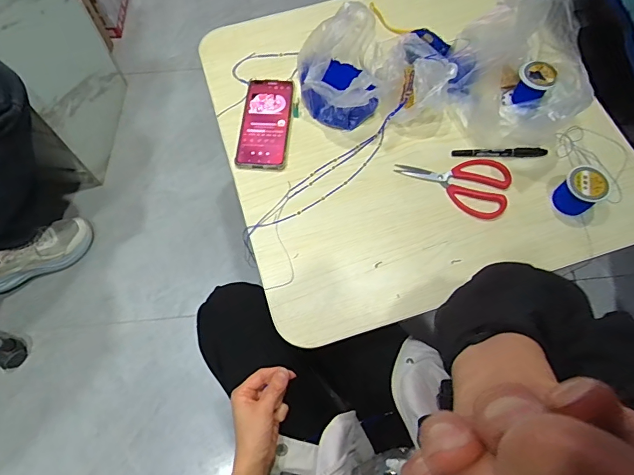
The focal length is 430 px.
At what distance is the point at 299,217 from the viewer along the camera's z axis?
612 millimetres

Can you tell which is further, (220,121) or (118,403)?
(118,403)

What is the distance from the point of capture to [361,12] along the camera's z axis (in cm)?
58.0

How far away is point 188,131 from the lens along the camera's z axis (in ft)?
4.279

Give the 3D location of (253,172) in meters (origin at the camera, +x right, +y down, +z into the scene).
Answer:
(-0.096, -0.098, 0.637)

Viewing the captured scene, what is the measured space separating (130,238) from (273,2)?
1041 millimetres

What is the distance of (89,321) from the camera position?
1.066 m

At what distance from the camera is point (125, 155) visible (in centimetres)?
126.6

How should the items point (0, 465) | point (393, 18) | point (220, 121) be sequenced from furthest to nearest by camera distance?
point (0, 465) → point (393, 18) → point (220, 121)

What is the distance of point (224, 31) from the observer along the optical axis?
74.1cm

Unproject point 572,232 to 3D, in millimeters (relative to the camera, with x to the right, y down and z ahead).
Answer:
(361, -7, 600)

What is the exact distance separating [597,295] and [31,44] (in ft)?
4.703

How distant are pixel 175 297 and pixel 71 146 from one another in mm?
450

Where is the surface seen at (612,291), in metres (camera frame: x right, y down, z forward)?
(0.748, 0.137, 1.079)

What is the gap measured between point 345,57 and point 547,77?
12.30 inches

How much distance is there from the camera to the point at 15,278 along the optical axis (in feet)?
3.470

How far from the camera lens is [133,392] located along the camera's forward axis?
1.013m

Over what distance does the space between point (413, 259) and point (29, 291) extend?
99.9cm

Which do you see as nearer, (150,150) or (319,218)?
(319,218)

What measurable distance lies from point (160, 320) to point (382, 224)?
70.0 centimetres

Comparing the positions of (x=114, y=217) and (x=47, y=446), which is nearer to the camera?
(x=47, y=446)

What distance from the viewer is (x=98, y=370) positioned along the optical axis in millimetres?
1030

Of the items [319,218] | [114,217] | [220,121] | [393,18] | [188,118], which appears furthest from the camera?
[188,118]
